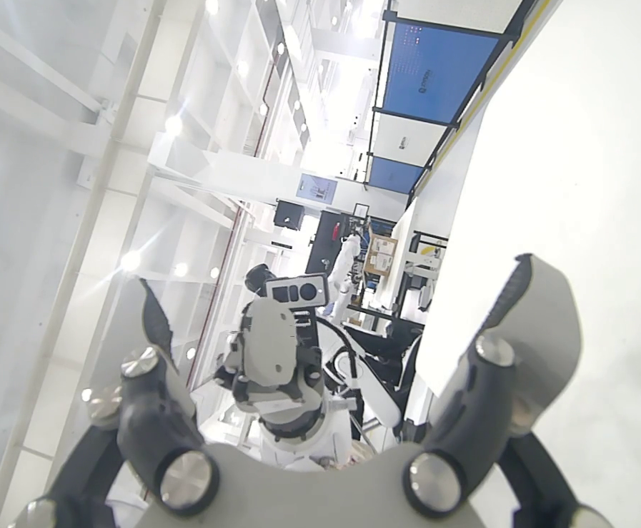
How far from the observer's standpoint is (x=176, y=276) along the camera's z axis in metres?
7.725

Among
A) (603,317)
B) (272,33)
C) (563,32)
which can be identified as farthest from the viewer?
(272,33)

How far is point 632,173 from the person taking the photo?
9.28 inches

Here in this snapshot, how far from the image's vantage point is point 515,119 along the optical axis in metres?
0.492

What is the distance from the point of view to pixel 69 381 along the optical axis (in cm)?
590.8

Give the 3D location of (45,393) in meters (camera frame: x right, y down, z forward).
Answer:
(-5.029, 2.367, 5.926)

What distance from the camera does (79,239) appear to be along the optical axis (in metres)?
5.740

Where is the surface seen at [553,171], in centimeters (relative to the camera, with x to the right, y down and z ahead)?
(25.5, -10.1, 34.5)

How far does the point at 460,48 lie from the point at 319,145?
5596 millimetres

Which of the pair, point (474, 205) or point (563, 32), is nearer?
point (563, 32)

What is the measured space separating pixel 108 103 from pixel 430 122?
5793mm

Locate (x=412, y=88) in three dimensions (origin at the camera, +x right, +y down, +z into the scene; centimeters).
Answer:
(103.8, -193.7, 348.9)

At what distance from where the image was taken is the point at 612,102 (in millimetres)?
275

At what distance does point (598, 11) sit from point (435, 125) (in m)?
4.127

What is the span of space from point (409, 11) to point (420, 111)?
4.430ft

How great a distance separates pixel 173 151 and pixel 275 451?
6613 millimetres

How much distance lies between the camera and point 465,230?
59.8 cm

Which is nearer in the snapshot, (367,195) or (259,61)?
(367,195)

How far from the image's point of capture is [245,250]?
8.980m

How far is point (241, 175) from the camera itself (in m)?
6.292

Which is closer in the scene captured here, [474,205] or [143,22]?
[474,205]

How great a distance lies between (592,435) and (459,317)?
1.025 feet

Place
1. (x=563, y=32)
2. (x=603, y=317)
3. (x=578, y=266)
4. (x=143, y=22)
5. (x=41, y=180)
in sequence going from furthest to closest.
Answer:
(x=143, y=22) > (x=41, y=180) > (x=563, y=32) > (x=578, y=266) > (x=603, y=317)
